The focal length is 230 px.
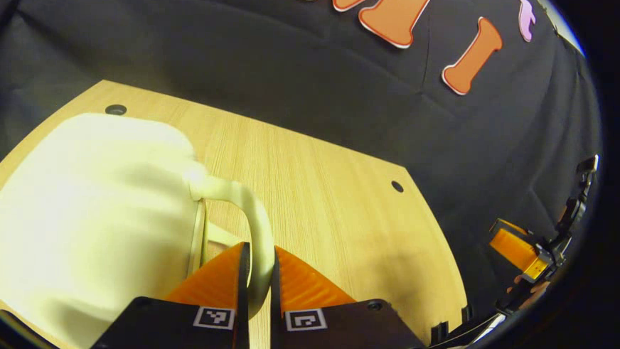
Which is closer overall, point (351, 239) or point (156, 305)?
point (156, 305)

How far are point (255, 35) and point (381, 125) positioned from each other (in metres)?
0.448

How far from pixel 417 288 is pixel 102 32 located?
1022 mm

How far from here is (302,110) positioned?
58.8 centimetres

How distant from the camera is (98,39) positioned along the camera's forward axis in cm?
27.2

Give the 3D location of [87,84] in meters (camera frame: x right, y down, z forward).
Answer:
(-0.643, -0.290, 0.372)

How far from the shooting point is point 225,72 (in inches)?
17.92

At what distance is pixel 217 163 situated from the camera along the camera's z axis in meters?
0.447

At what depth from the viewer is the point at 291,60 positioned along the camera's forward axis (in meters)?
0.457

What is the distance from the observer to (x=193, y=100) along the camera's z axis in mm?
516

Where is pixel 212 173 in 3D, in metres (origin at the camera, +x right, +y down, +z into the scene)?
(-0.191, 0.001, 0.419)

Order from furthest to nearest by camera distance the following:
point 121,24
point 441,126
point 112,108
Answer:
point 441,126
point 112,108
point 121,24

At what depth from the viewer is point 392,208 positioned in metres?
0.620

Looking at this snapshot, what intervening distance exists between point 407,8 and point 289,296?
605mm

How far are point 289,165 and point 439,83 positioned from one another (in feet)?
1.679

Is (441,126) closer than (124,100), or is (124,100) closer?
(124,100)

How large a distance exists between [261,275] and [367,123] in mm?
607

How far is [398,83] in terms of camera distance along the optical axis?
1.762 feet

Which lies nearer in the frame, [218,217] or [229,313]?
[229,313]

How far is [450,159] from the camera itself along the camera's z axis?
32.71 inches

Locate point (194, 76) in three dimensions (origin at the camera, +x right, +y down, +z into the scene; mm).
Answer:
(-272, -269, 450)

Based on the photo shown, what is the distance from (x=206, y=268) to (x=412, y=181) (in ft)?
2.761

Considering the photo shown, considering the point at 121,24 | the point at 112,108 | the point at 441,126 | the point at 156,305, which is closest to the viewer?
the point at 156,305
